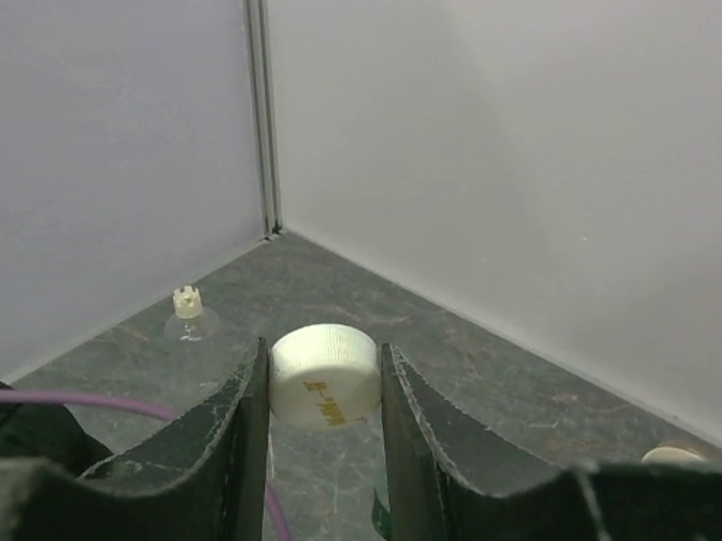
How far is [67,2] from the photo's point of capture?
2.414ft

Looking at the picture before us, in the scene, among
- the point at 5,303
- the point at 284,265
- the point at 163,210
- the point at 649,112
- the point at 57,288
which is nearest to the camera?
the point at 649,112

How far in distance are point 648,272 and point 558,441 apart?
0.802 ft

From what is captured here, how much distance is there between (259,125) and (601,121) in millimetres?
616

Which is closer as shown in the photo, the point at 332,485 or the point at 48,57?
the point at 332,485

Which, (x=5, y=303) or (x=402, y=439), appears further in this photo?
(x=5, y=303)

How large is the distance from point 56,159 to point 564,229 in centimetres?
72.5

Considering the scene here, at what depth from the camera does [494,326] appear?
917 mm

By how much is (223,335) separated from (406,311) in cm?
30.0

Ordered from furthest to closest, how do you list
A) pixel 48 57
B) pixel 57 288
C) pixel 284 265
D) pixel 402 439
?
pixel 284 265, pixel 57 288, pixel 48 57, pixel 402 439

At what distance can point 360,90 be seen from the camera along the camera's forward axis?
90.9 cm

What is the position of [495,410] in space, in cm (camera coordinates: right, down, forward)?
(18.2, 19.1, 78.0)

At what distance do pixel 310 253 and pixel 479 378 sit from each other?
0.416 metres

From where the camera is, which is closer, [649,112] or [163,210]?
[649,112]

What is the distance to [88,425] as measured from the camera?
0.740m

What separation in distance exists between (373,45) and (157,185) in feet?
1.388

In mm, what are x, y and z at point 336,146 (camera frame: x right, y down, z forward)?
(-43, -216, 993)

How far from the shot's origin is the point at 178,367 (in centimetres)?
83.3

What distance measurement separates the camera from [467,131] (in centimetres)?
81.8

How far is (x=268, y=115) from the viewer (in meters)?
1.061

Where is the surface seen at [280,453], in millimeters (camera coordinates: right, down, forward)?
(-103, 232, 714)

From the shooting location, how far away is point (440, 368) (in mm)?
843

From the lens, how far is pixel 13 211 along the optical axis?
782 millimetres
